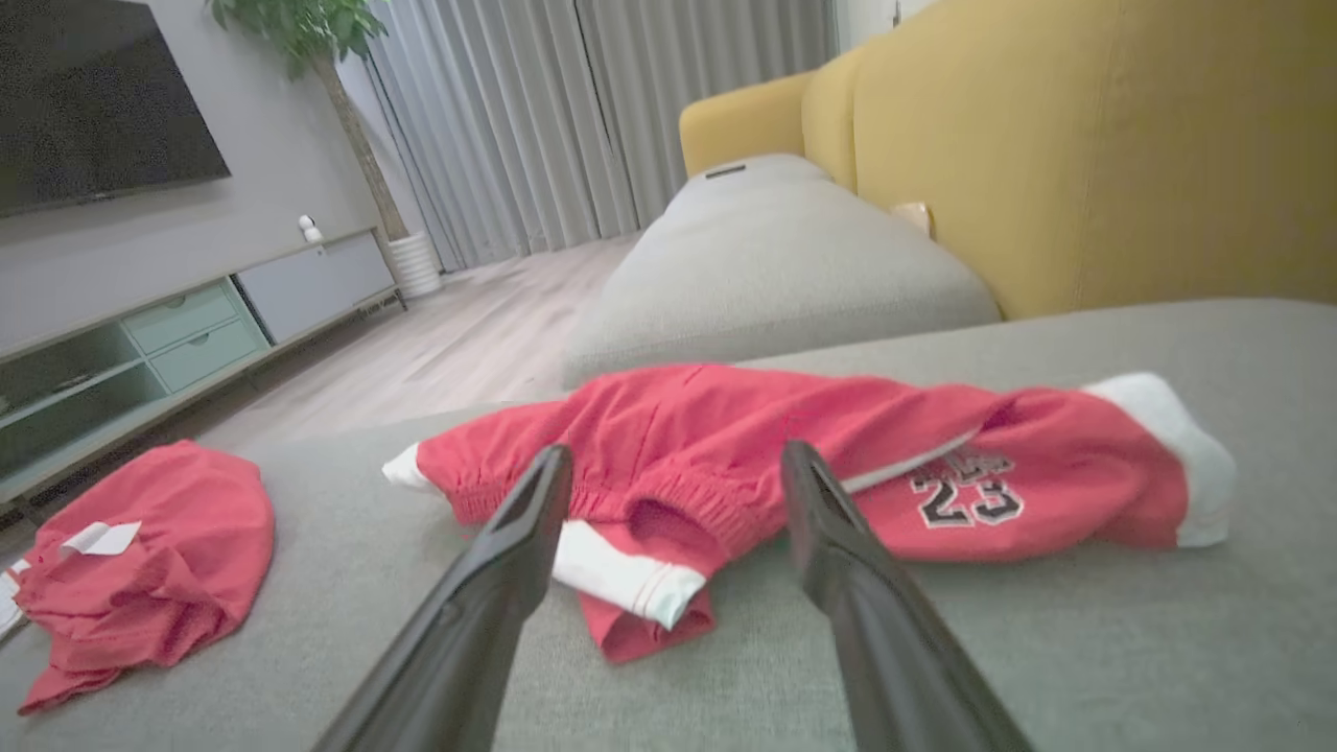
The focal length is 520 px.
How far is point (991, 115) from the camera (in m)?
0.597
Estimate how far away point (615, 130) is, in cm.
344.2
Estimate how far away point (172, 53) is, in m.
2.092
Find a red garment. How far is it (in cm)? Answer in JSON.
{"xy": [1005, 476], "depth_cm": 19.9}
